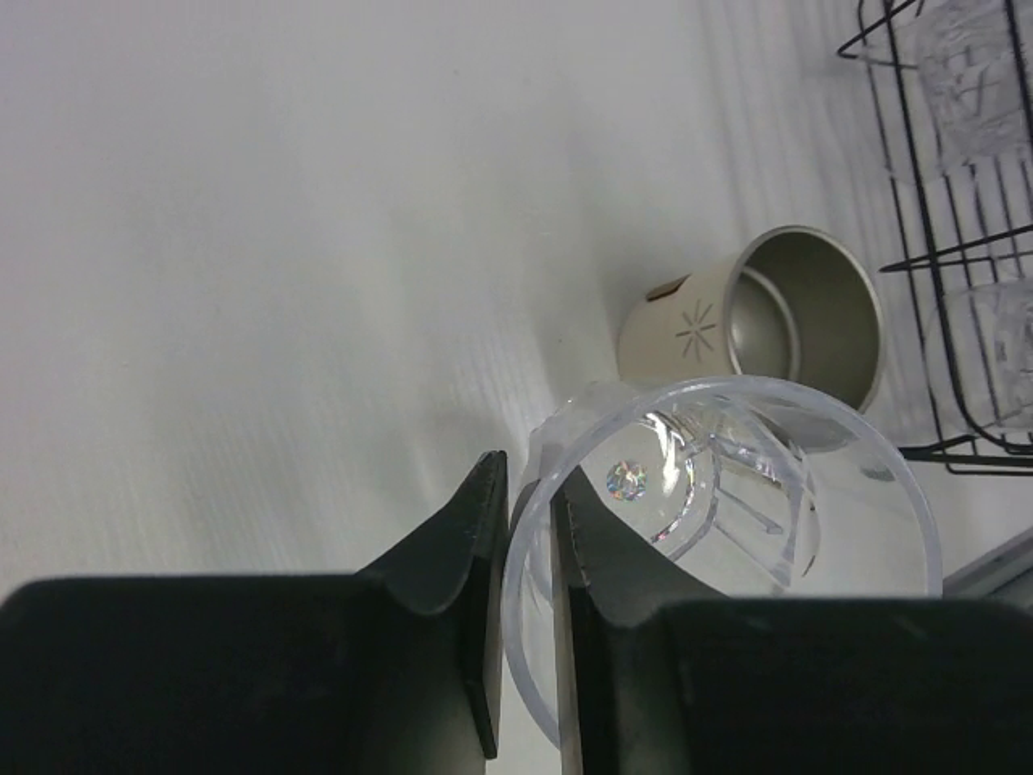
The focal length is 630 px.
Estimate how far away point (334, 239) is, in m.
0.245
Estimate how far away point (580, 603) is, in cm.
6.6
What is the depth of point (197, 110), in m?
0.230
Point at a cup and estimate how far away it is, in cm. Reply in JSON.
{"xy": [786, 310], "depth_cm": 27.3}
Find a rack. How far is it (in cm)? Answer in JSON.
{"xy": [962, 218], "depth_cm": 39.1}
